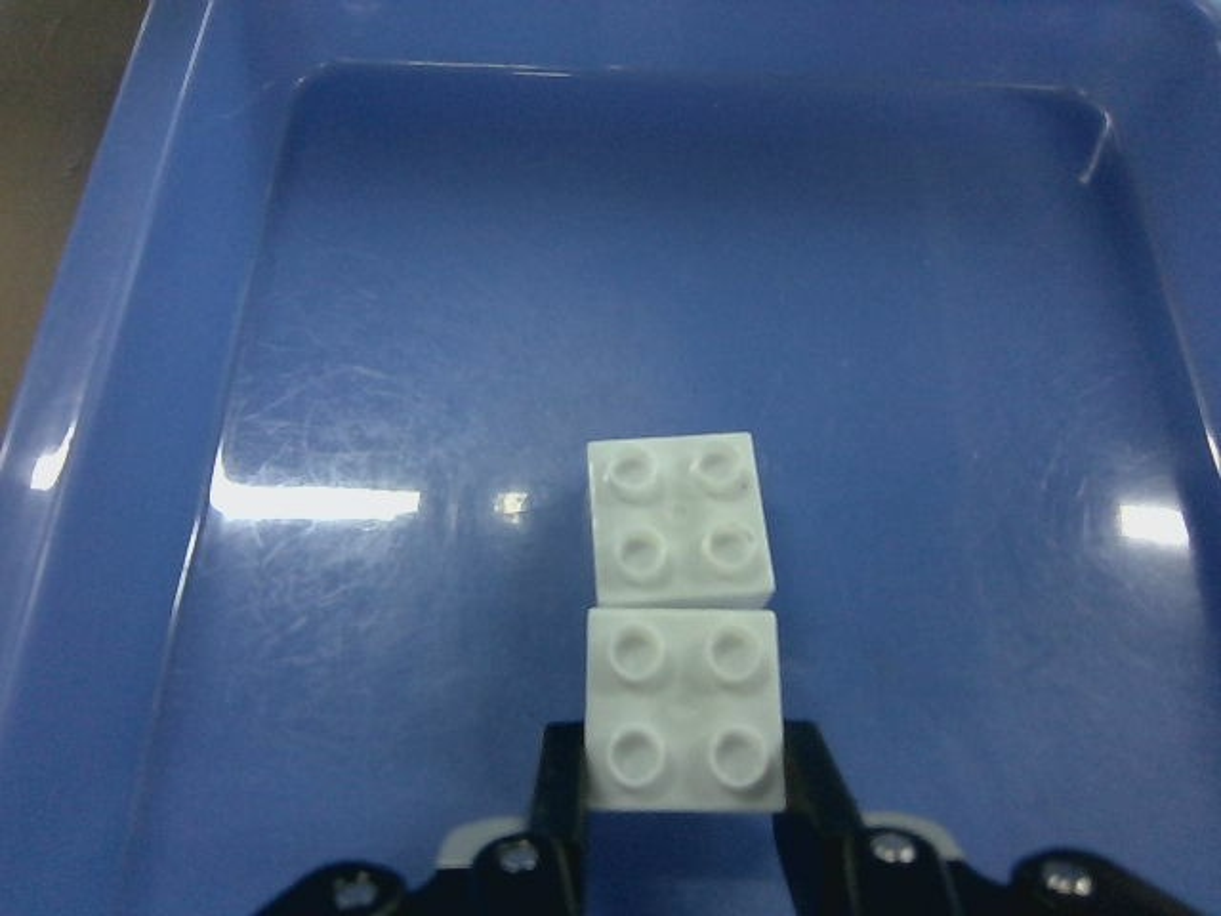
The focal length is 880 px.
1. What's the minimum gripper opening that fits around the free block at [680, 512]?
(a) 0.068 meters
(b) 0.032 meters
b
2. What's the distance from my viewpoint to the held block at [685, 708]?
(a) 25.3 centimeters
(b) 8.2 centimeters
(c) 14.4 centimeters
c
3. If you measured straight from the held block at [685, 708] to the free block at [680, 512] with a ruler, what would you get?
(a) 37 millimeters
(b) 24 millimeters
a
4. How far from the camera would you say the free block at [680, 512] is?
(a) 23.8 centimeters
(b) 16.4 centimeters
b
